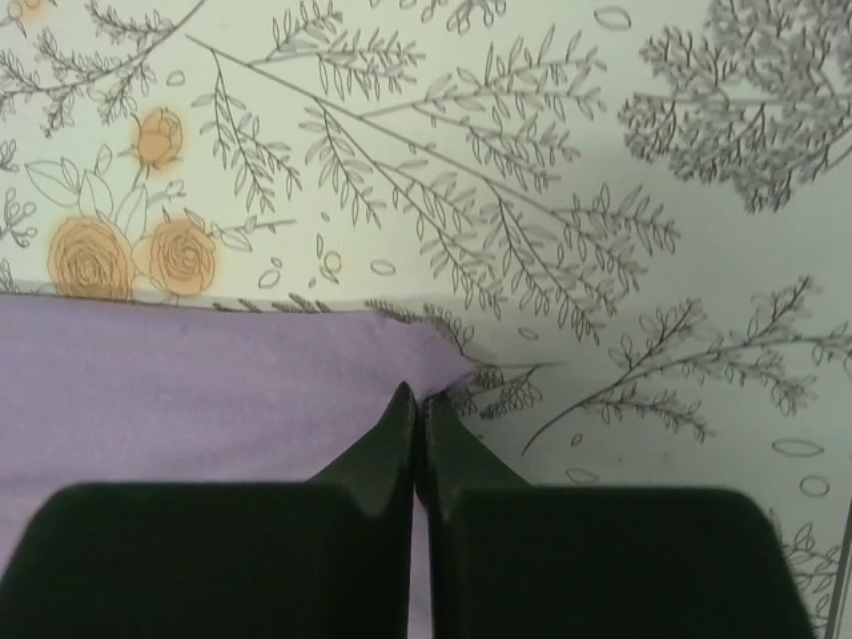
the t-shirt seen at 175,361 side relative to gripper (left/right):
Left.
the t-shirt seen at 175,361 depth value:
18 cm.
